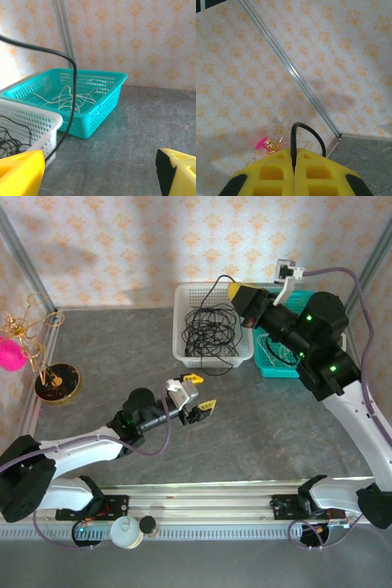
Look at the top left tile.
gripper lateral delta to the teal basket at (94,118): 0.011 m to the left.
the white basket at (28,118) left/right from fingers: 0.180 m to the left.
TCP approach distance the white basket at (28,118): 0.277 m.
